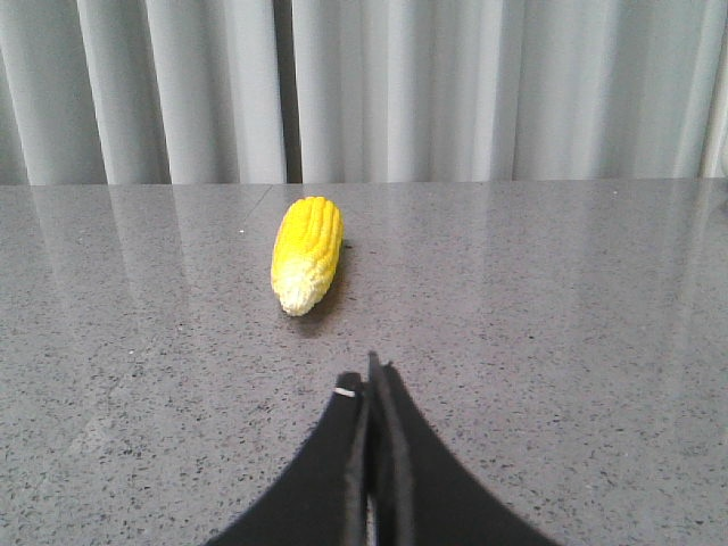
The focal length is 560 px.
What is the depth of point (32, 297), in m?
0.42
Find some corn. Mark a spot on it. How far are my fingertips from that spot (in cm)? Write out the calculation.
Where the fingertips would meet: at (374, 413), depth ≈ 11.7 cm
Corn: at (307, 253), depth ≈ 37.6 cm
Ahead = object depth - fingertip depth = 37.6 - 11.7 = 25.9 cm
Right of the fingertips ≈ -3.8 cm
Down from the fingertips ≈ -3.6 cm
Total distance = sqrt(ahead^2 + right^2 + down^2) = sqrt(25.9^2 + (-3.8)^2 + (-3.6)^2) = 26.4 cm
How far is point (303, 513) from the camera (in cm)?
6.7
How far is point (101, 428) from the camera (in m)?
0.27
